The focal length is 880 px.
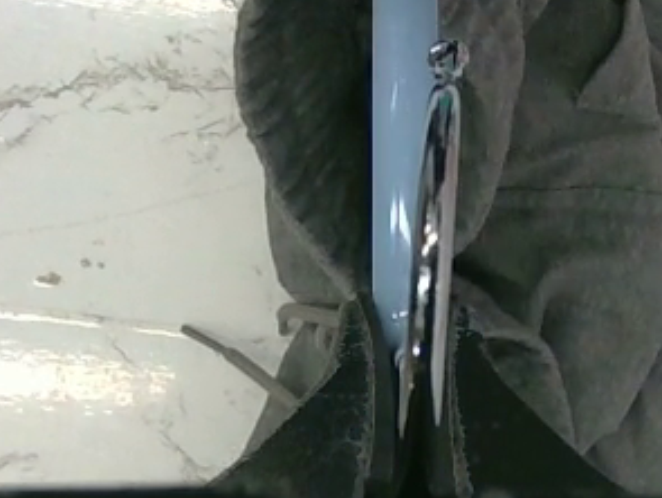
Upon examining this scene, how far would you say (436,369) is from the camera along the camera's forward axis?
0.12m

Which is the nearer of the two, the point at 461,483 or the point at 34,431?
the point at 461,483

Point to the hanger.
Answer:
[398,12]

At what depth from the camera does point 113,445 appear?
359 mm

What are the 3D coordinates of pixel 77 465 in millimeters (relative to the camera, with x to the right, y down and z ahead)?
(-98, 84, 358)

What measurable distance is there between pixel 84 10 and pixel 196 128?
6.3cm

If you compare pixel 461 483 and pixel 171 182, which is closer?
pixel 461 483

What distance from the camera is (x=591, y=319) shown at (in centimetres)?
30.3

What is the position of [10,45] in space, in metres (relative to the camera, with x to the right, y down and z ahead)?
(-0.124, -0.079, 0.352)

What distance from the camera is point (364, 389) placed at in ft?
0.36

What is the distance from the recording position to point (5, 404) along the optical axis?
35.5 cm

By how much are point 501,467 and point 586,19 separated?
0.23 m

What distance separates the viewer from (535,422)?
9.6 cm

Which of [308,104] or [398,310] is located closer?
[398,310]

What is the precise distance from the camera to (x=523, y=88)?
28.4cm

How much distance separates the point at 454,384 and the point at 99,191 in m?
0.27

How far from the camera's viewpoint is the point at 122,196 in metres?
0.36

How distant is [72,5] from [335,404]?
29.3 cm
